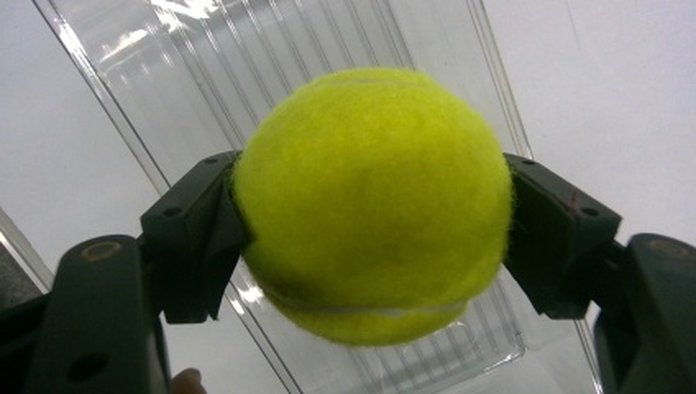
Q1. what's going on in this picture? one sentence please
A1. a dark two-fingered gripper is holding a fuzzy yellow-green ball above a clear plastic container on a white surface.

Q2. Estimate depth: the yellow tennis ball at (373, 201). I need it in mm. No need to be exact.
A2. About 58 mm from the camera.

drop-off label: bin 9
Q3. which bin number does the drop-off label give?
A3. the label says bin 9.

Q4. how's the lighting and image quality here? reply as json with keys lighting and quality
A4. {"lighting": "bright, with some glare on the clear plastic", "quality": "a bit soft and grainy, but easy to make out"}

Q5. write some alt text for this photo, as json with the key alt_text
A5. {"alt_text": "a yellow-green tennis ball held between black gripper fingers over a clear plastic tray"}

Q6. At what distance from the camera does the white table at (624, 91) appear in mm? No need to be exact.
A6. The depth is 172 mm.

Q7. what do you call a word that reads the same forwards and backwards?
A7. it's called a palindrome.

